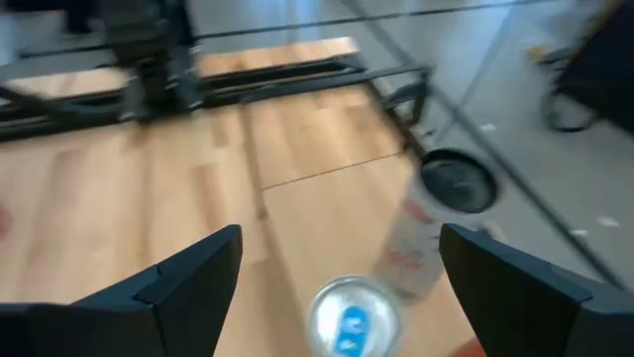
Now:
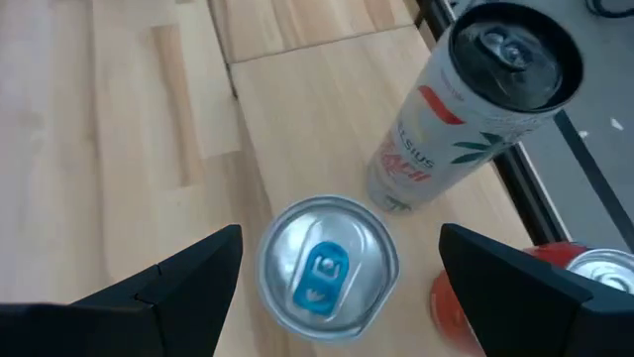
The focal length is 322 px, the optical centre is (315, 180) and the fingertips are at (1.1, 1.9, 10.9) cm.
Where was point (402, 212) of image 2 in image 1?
[409, 300]
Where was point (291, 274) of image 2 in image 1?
[330, 331]
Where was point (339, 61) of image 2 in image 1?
[346, 183]
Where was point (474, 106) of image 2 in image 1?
[440, 211]
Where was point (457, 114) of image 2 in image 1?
[431, 217]
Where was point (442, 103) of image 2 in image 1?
[420, 210]
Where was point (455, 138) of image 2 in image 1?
[432, 232]
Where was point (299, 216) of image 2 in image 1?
[331, 293]
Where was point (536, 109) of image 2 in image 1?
[477, 210]
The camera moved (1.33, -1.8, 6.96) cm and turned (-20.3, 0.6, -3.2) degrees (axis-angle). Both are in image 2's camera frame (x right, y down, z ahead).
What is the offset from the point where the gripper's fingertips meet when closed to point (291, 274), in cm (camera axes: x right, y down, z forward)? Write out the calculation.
Match in image 1: (330, 331)
Lens distortion: small
Without the rotation = (330, 331) rotated by (20.3, -0.6, 3.2) degrees = (321, 208)
Disparity in y = 208 - 274 = -66 px
Pixels from centre = 208 - 180 = 28 px
Depth = (focal length * move down - pixels from centre * move ahead) / disparity = (322 * (-1.8) - 28 * 6.96) / (-66) = (-579.6 - 194.88) / (-66) = -774.48 / (-66) = 11.7 cm
Right of the camera = (x - centre x) * depth / focal length = (291 - 315) * 11.7 / 322 = -0.9 cm
Down from the camera = (y - centre y) * depth / focal length = (274 - 180) * 11.7 / 322 = 3.4 cm
Offset = (right, down, depth) - fingertips = (-0.9, 3.4, 11.7) - (1.1, 1.9, 10.9) = (-2.0, 1.5, 0.8) cm
Between the fingers? maybe
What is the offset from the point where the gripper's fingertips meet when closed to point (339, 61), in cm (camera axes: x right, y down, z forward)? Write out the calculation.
Match in image 1: (346, 183)
Lens distortion: small
Without the rotation = (346, 183) rotated by (20.3, -0.6, 3.2) degrees = (347, 66)
Disparity in x = 347 - 339 = 8 px, too small to triangulate
Depth: about 30.9 cm
Right of the camera = (x - centre x) * depth / focal length = (339 - 315) * 30.9 / 322 = 2.3 cm
Down from the camera = (y - centre y) * depth / focal length = (61 - 180) * 30.9 / 322 = -11.4 cm
Offset = (right, down, depth) - fingertips = (2.3, -11.4, 30.9) - (1.1, 1.9, 10.9) = (1.2, -13.3, 20.0) cm
Between the fingers? no
